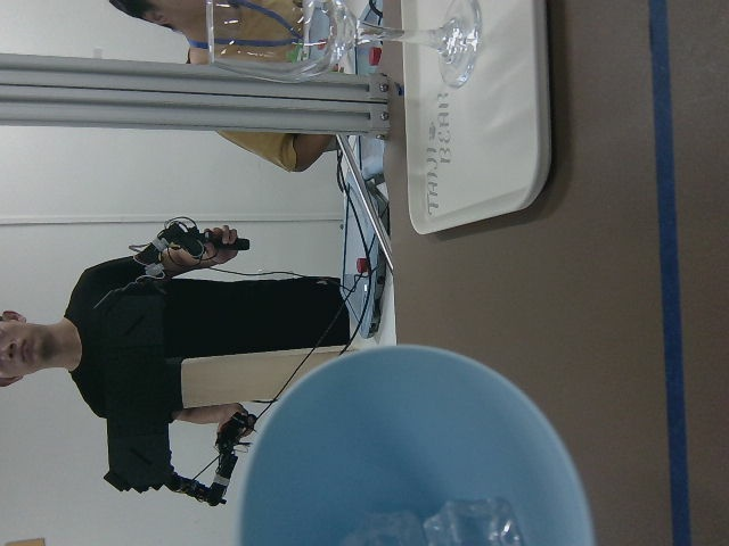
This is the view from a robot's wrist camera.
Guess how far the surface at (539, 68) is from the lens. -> 30.9cm
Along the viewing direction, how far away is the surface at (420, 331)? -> 54.2cm
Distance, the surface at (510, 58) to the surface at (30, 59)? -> 43.6cm
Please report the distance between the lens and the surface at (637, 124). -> 25.2cm
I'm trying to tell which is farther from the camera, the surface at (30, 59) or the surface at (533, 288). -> the surface at (30, 59)
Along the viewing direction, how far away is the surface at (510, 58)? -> 35.2cm
